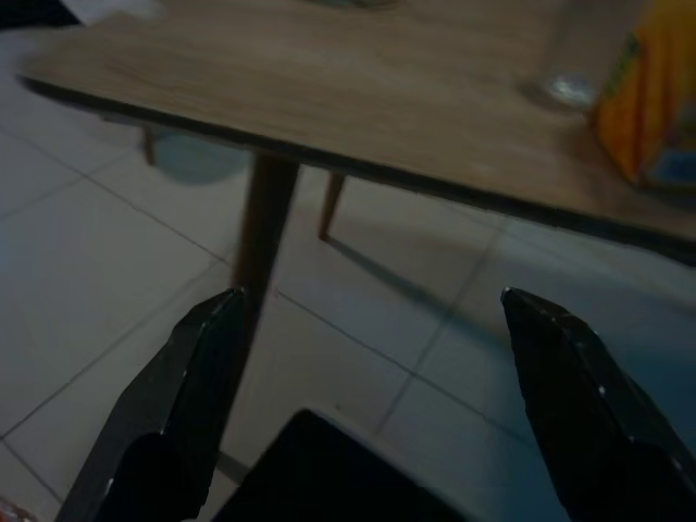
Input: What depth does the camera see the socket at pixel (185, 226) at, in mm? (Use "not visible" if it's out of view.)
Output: not visible
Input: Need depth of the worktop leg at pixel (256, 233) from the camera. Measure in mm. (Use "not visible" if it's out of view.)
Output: 449 millimetres.
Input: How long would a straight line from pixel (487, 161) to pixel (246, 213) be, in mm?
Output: 268 millimetres.
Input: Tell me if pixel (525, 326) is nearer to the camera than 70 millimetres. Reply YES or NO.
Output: NO.
